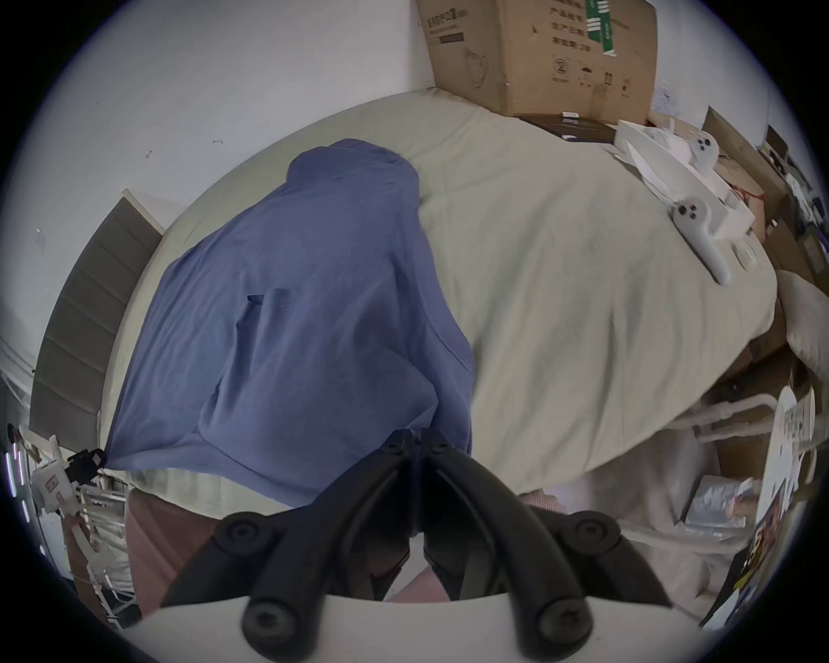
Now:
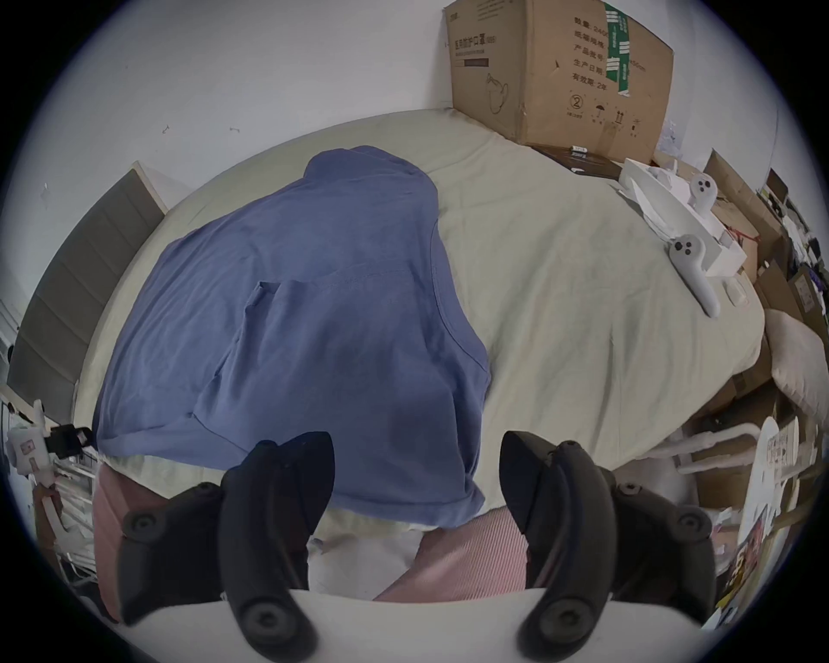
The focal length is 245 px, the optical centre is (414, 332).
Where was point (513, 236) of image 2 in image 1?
[501, 216]
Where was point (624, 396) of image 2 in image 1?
[627, 381]
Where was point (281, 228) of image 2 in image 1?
[269, 236]
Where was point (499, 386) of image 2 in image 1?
[489, 380]
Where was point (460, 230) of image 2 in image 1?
[444, 216]
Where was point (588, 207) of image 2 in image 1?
[581, 175]
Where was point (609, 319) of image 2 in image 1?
[609, 297]
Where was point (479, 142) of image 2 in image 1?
[462, 119]
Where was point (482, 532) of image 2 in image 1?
hidden
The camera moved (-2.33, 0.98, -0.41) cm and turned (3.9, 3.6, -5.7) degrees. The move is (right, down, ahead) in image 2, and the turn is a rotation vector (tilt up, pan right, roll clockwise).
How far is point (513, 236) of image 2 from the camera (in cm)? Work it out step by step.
In image 1: (501, 216)
Lens distortion: too large to triangulate
Depth ≈ 24.5 cm
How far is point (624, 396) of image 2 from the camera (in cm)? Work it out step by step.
In image 1: (627, 381)
Lens distortion: too large to triangulate
Depth ≈ 14.5 cm
